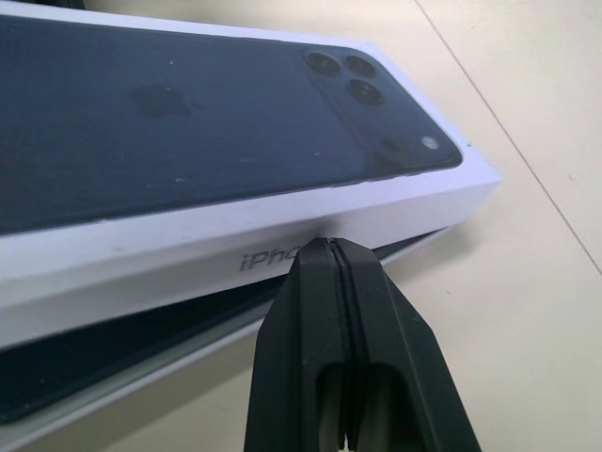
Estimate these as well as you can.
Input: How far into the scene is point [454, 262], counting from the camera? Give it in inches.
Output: roughly 7.0in
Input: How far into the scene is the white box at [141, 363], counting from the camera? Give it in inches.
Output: roughly 3.8in
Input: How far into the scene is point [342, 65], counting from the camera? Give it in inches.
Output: roughly 5.9in
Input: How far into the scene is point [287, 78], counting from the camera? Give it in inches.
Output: roughly 5.1in
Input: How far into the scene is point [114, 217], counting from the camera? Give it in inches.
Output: roughly 2.9in
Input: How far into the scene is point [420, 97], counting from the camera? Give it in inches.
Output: roughly 6.2in
